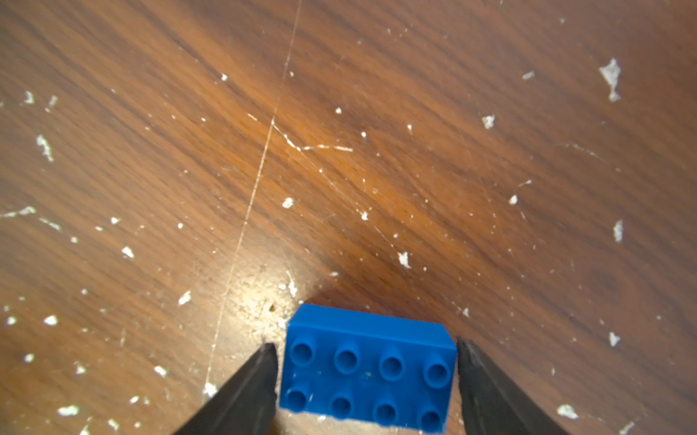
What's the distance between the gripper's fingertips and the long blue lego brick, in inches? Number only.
0.3

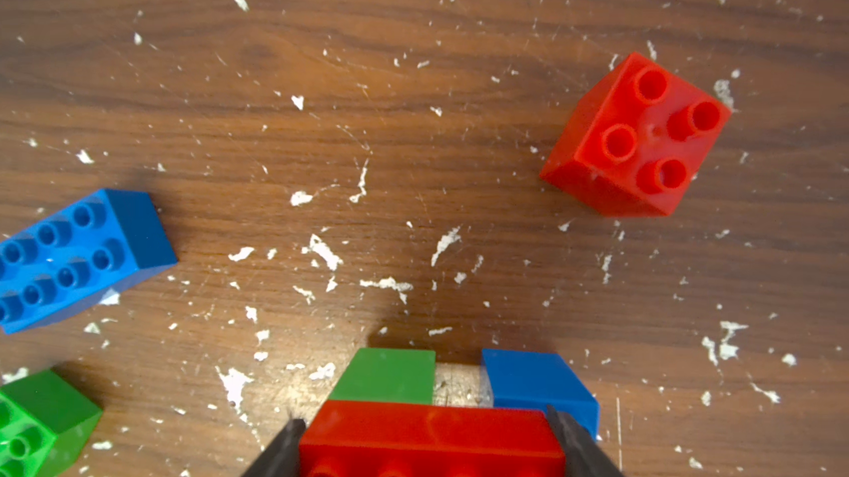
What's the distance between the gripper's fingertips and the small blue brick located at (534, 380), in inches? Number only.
1.7

